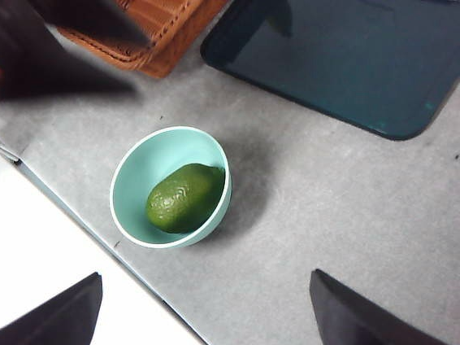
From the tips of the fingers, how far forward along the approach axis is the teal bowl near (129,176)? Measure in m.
0.242 m

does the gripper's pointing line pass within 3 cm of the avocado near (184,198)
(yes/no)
No

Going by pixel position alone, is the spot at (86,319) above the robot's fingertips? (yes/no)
No

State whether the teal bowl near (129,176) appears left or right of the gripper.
Left

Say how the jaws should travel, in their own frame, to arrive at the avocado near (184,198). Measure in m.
0.020 m to the left / 0.049 m down / 0.197 m forward

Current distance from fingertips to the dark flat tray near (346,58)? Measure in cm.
33.0 cm

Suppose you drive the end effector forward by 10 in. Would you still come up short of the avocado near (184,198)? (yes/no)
No

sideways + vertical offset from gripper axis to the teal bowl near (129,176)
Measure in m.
0.077 m to the left / 0.043 m down

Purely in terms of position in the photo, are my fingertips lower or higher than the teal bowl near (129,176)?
Lower

